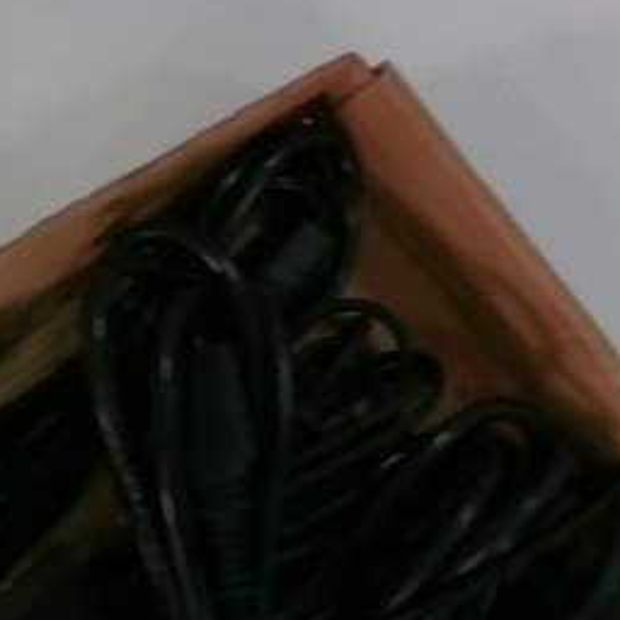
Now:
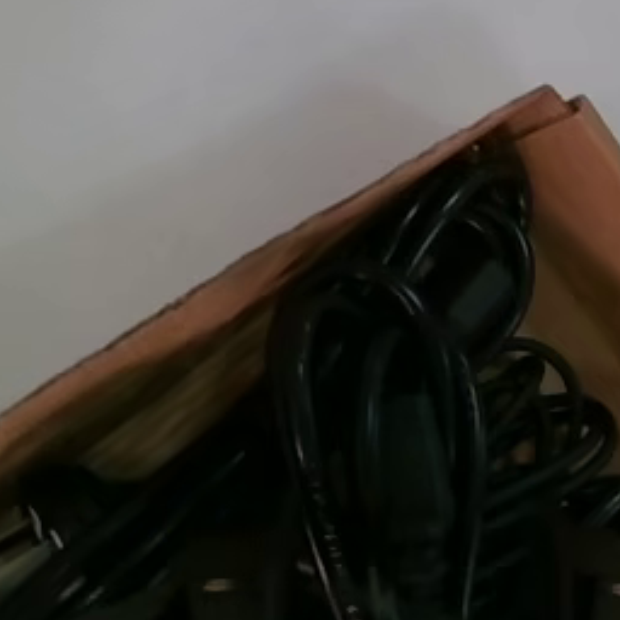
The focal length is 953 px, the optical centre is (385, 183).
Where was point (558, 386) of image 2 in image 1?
[391, 342]
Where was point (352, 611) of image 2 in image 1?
[156, 549]
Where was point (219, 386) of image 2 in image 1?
[46, 355]
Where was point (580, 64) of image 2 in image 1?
[413, 39]
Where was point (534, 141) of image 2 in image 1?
[351, 108]
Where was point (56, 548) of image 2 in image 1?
out of view
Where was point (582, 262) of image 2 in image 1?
[410, 224]
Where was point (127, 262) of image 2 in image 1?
out of view
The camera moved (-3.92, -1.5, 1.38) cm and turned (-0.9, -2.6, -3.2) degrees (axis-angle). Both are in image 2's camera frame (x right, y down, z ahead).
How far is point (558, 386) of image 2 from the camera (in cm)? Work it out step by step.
In image 1: (391, 342)
Lens distortion: small
With the camera's turn undone = (391, 342) rotated by (0.9, 2.6, 3.2) degrees = (426, 328)
Shift in x = 426 - 558 = -132 px
Pixels from centre = 426 - 385 = 41 px
Depth = (focal length * move right - pixels from centre * move ahead) / shift = (953 * (-3.92) - 41 * 1.38) / (-132) = (-3735.76 - 56.58) / (-132) = -3792.34 / (-132) = 28.7 cm
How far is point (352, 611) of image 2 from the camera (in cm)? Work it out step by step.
In image 1: (156, 549)
Lens distortion: small
With the camera's turn undone = (156, 549) rotated by (0.9, 2.6, 3.2) degrees = (183, 516)
Shift in x = 183 - 352 = -169 px
Pixels from centre = 183 - 385 = -202 px
Depth = (focal length * move right - pixels from centre * move ahead) / shift = (953 * (-3.92) - (-202) * 1.38) / (-169) = (-3735.76 - (-278.76)) / (-169) = -3457 / (-169) = 20.5 cm
